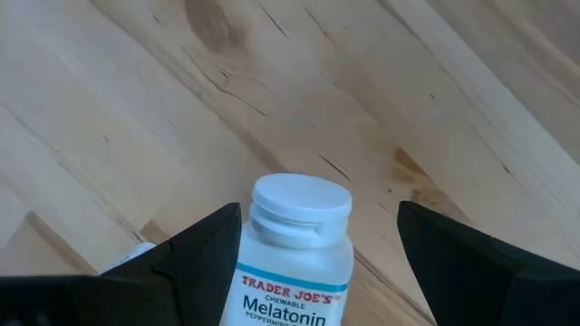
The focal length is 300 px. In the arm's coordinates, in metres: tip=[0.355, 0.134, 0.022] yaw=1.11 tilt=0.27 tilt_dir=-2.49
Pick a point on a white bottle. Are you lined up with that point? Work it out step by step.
White bottle: at (293, 274)
Where the gripper would land: (324, 213)
Error right in the picture ≈ -0.009 m
Error up in the picture ≈ -0.020 m
Picture right, in the arm's axes = (cos(yaw), sin(yaw)) = (cos(1.11), sin(1.11)) = (0.445, 0.896)
Picture up, in the arm's axes = (-sin(yaw), cos(yaw)) = (-0.896, 0.445)
Move = error right · picture right + error up · picture up = -0.009 · (0.445, 0.896) + (-0.020) · (-0.896, 0.445) = (0.014, -0.017) m
Target = tip + move = (0.355, 0.134) + (0.014, -0.017) = (0.369, 0.117) m
Length of the move = √(0.014² + (-0.017)²) = 0.022 m
Lined up (within 0.02 m)? 0.022 ≥ 0.02, so no
